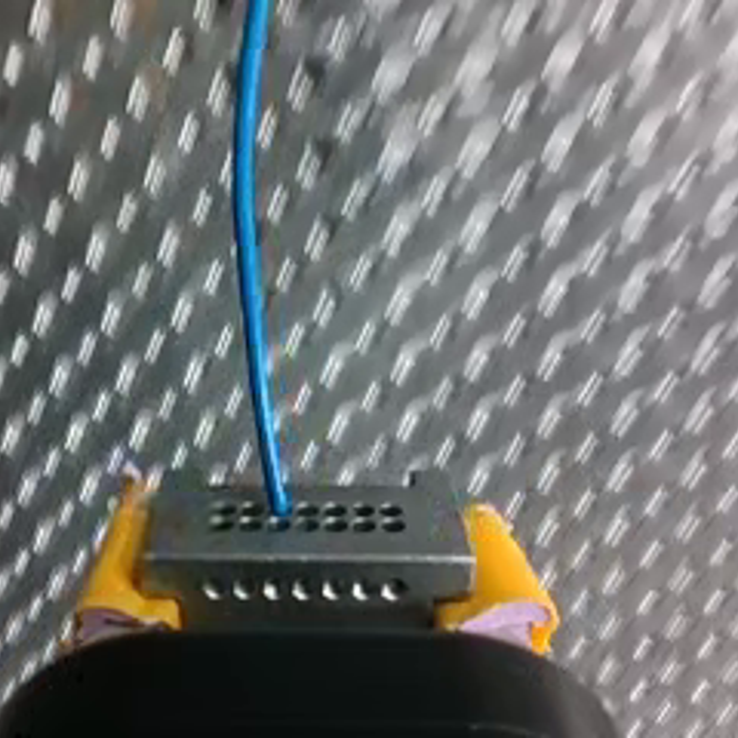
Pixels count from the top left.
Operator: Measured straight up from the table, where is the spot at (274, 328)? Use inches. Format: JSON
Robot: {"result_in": 0.0}
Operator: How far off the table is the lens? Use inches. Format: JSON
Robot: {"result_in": 9.0}
